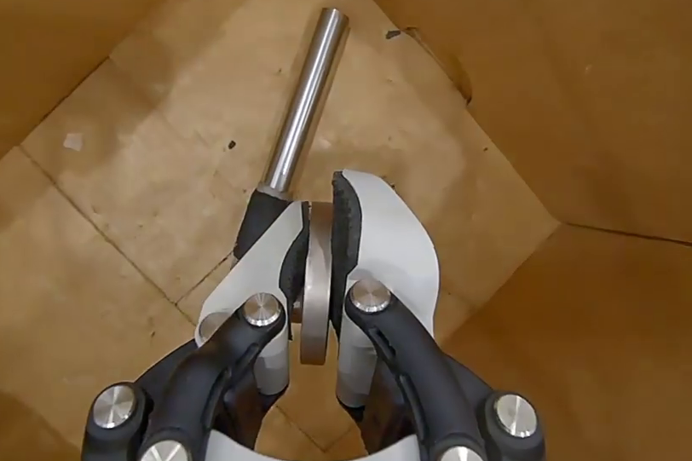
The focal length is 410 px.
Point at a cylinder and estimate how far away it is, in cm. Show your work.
Location: (331, 29)
Opposite edges: (274, 195), (338, 11)
Apparent span = √((338 − 274)² + (195 − 11)²) = 195 px
True span ≈ 9.1 cm
Distance from the camera = focal length × true span / apparent span = 410 × 9.1 / 195 = 19.1 cm
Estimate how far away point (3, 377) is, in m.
0.194
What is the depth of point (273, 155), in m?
0.189
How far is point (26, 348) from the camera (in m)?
0.194
